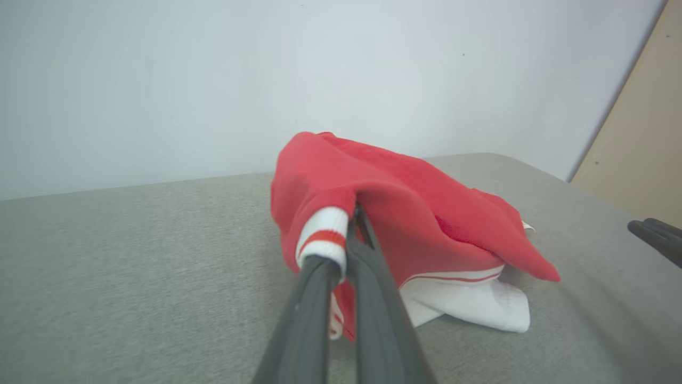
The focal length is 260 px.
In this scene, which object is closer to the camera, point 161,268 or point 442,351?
point 442,351

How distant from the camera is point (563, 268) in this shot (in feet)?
0.95

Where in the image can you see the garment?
[425,224]

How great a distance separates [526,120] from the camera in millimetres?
864

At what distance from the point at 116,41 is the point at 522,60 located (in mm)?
961

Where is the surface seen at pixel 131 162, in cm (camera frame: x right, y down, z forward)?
(-39.9, -7.9, 47.6)

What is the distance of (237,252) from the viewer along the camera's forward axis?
246mm

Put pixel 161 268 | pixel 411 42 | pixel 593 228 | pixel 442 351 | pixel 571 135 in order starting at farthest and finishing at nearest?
pixel 571 135 > pixel 411 42 > pixel 593 228 > pixel 161 268 > pixel 442 351

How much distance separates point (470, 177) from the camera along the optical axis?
0.47 m

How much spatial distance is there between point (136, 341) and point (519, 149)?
1.13 meters

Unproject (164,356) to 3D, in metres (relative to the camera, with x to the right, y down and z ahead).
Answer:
(-0.117, 0.100, 0.164)

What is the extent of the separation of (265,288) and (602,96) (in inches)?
56.33

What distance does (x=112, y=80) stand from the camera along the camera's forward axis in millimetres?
407

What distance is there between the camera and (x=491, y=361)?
194mm

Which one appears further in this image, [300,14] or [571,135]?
[571,135]

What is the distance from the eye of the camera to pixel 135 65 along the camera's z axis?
1.346 feet

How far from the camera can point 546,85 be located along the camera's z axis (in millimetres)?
822

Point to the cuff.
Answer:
(322, 234)

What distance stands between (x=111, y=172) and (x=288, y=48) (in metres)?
0.41
